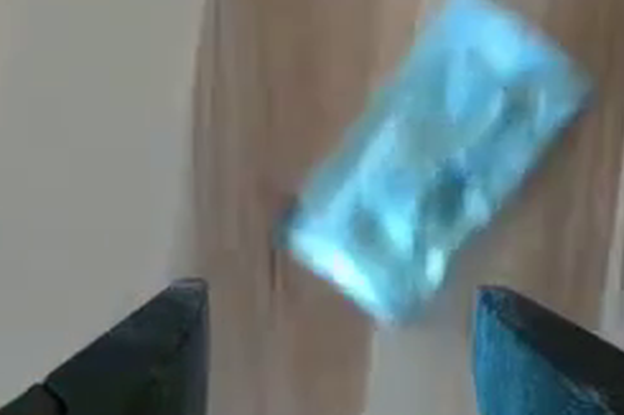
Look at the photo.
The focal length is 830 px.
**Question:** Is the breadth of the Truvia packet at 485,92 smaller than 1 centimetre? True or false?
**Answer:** False

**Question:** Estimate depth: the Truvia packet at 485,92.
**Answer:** Maybe 16.4 centimetres.

